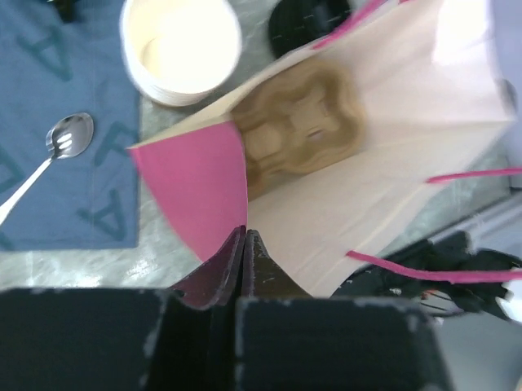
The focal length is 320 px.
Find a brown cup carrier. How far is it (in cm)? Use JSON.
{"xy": [298, 126], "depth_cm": 34.1}
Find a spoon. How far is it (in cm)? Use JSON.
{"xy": [61, 142], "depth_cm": 34.3}
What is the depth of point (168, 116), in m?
0.390
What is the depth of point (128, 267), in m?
0.385
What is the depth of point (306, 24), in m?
0.353
